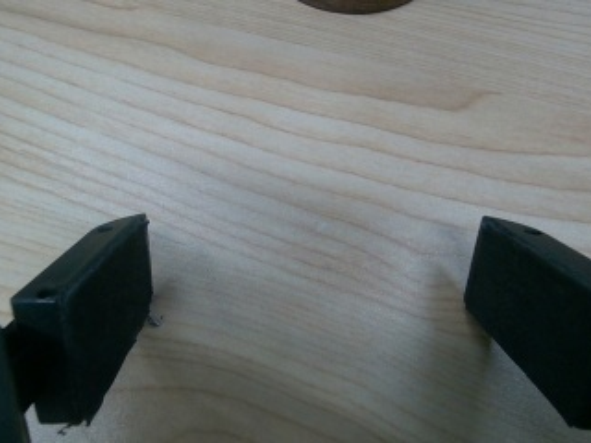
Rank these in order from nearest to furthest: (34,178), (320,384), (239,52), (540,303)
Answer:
(540,303) → (320,384) → (34,178) → (239,52)

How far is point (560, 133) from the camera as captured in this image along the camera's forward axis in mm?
133

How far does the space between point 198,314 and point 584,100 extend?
143 millimetres

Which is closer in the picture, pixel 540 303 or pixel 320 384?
pixel 540 303

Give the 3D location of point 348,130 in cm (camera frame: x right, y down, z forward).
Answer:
(1.7, -2.9, 12.9)

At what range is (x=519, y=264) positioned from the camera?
0.08 m

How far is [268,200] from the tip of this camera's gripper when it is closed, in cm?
1.6

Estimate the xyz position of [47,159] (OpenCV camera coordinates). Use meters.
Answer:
(-0.076, -0.019, 0.118)

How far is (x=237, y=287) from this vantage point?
103 millimetres

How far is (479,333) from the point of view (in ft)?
0.33

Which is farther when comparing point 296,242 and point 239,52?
point 239,52

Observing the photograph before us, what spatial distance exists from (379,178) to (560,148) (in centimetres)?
6.0

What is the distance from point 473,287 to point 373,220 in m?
0.03

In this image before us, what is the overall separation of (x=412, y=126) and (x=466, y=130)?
0.67 inches

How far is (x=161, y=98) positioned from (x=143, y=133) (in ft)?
0.05

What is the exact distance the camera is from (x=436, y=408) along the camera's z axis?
9.2cm

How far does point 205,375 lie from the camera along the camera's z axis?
0.09 m

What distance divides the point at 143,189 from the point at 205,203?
1.9cm

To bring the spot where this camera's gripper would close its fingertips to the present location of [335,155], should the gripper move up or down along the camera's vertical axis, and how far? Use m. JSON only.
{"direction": "up", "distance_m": 0.027}

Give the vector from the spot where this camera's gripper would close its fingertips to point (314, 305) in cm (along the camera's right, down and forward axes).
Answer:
(0.3, 1.5, -1.1)

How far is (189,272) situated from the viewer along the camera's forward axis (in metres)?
0.10

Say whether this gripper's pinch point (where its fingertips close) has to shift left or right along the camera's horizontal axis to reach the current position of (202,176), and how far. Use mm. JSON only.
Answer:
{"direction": "left", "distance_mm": 29}

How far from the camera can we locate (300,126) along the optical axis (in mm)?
129

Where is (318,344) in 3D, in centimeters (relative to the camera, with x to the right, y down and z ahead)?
(0.5, 3.0, 9.8)

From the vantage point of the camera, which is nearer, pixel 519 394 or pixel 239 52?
pixel 519 394

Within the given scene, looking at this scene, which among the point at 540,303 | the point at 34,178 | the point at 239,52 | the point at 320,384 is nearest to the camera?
the point at 540,303

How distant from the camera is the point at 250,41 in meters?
0.15
